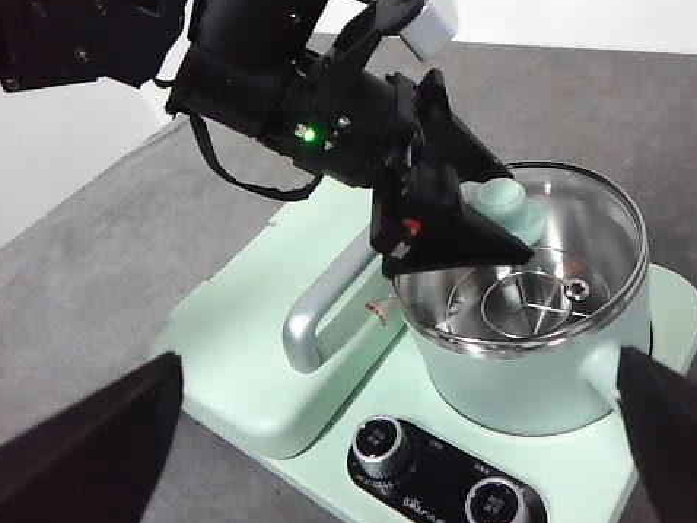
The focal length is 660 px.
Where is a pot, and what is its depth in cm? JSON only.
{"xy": [519, 343], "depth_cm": 34.4}
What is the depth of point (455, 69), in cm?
88.7
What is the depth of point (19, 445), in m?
0.09
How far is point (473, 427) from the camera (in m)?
0.41
